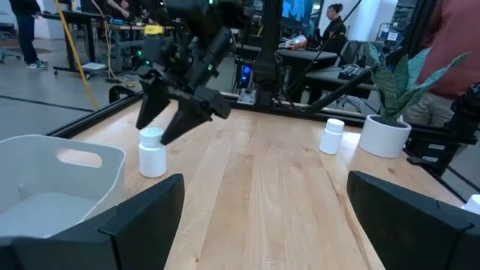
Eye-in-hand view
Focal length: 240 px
- From the spot where the gripper fingertips meet, where is the bottle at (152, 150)? I want three numbers in millimeters, along the camera axes x right, y up, z backward.
= -144, 0, -254
